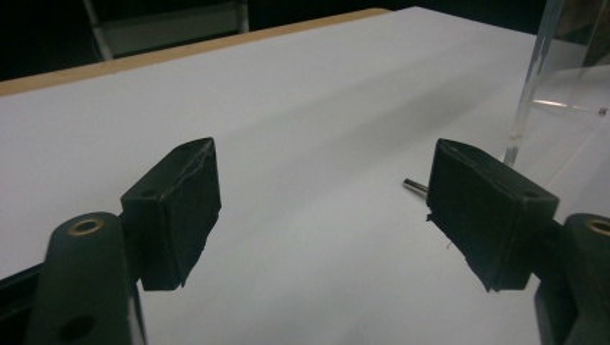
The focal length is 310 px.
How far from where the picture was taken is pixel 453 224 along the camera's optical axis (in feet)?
0.308

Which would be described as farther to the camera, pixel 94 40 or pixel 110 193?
pixel 94 40

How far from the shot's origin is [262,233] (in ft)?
0.612

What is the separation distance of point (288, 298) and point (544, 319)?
112 mm

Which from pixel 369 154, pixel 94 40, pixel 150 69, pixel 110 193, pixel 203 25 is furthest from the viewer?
pixel 203 25

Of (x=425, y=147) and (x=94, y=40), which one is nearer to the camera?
(x=425, y=147)

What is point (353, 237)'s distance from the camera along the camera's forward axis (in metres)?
0.186

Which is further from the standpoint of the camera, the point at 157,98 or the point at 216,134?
the point at 157,98

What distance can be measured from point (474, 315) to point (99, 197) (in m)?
0.231

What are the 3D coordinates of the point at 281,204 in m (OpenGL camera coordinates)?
(-0.015, -0.022, -0.205)

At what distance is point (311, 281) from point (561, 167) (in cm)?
22.8

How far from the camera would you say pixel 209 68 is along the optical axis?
0.376 metres

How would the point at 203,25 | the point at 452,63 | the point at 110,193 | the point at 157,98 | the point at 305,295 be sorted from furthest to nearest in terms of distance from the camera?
the point at 203,25
the point at 452,63
the point at 157,98
the point at 110,193
the point at 305,295

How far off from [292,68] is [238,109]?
0.392ft

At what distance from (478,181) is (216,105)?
10.52 inches

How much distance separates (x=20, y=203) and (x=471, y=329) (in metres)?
0.270

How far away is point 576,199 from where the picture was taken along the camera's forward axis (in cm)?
21.9

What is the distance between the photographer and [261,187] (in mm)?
218

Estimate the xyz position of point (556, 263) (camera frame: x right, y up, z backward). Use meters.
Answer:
(0.055, -0.020, -0.067)

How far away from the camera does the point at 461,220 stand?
91mm

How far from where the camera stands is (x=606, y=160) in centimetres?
25.8

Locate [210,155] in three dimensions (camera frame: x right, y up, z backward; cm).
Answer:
(-2.8, 0.5, -9.5)

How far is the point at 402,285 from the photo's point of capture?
0.537 feet
